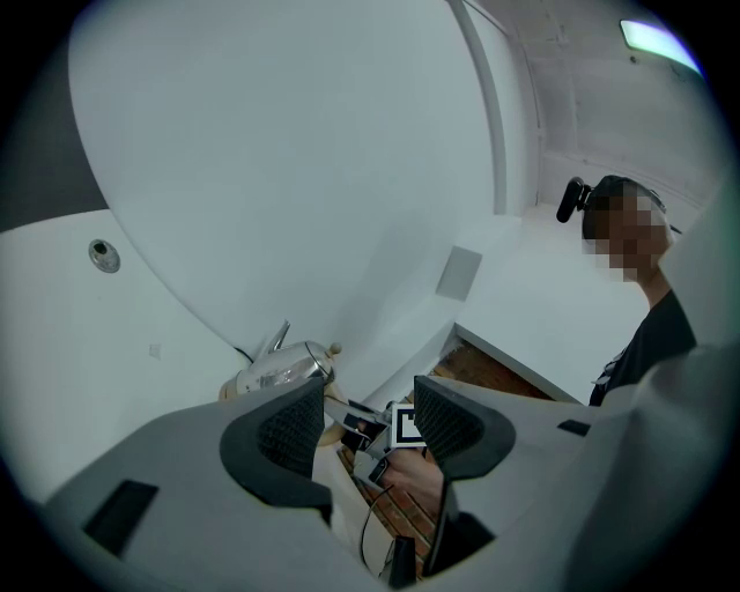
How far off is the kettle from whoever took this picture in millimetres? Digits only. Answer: 267
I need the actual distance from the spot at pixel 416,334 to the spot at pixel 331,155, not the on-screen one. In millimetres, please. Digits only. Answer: 641
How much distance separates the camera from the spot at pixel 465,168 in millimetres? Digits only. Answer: 583
